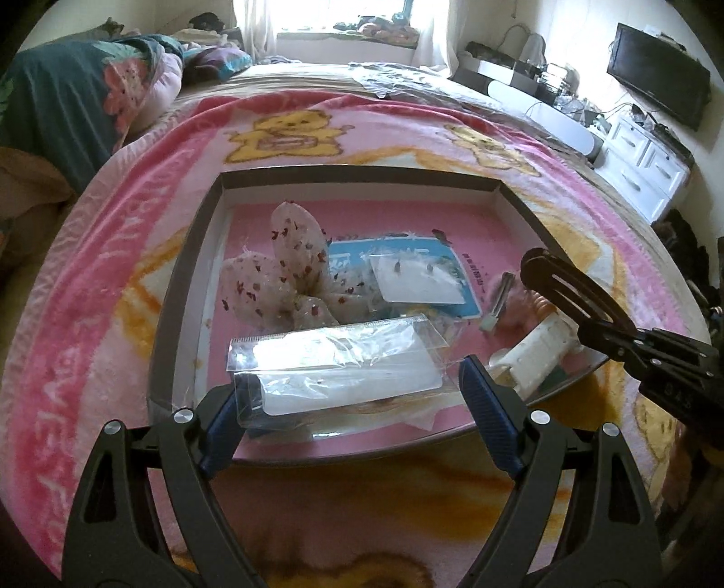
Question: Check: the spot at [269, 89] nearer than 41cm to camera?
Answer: no

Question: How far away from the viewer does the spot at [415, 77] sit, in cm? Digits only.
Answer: 104.3

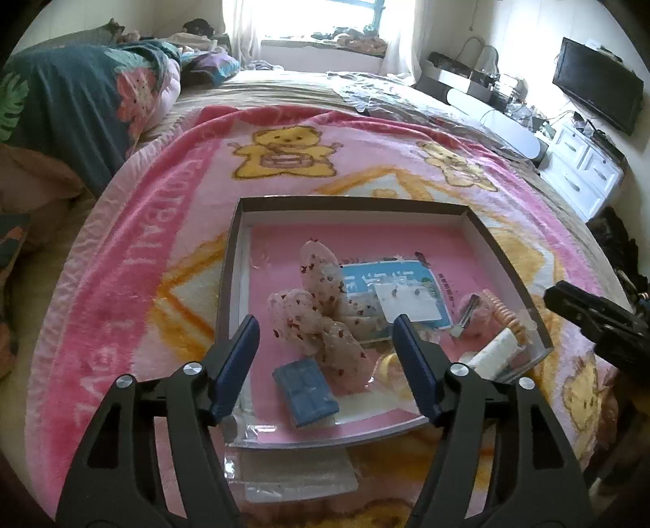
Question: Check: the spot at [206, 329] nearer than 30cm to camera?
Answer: yes

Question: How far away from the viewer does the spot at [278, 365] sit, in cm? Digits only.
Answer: 17.7

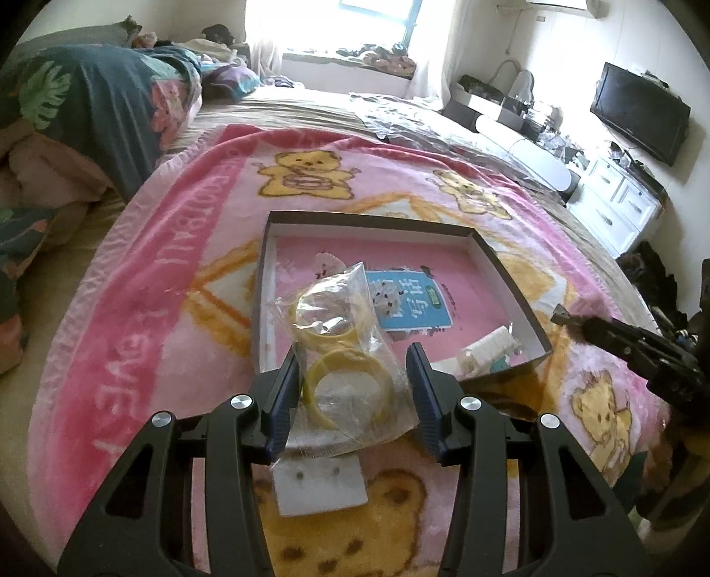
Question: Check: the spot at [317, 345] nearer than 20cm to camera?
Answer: yes

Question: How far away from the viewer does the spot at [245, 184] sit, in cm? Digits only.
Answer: 42.0

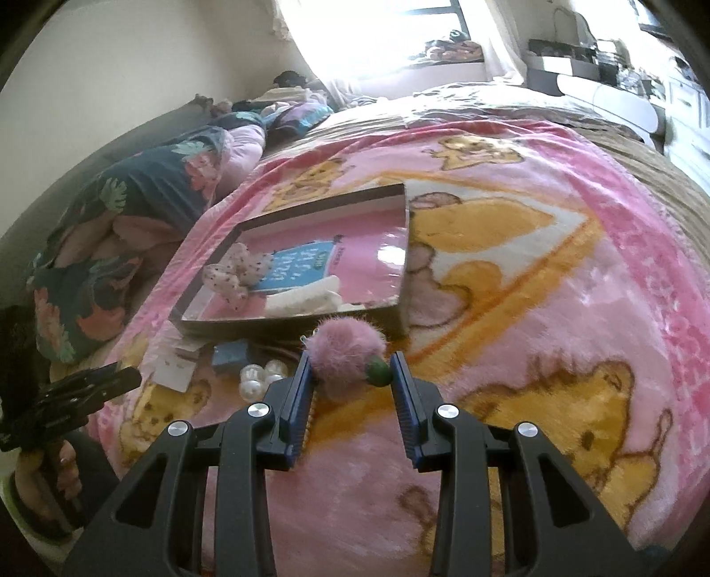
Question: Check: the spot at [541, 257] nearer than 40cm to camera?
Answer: yes

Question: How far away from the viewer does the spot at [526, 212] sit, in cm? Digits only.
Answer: 28.4

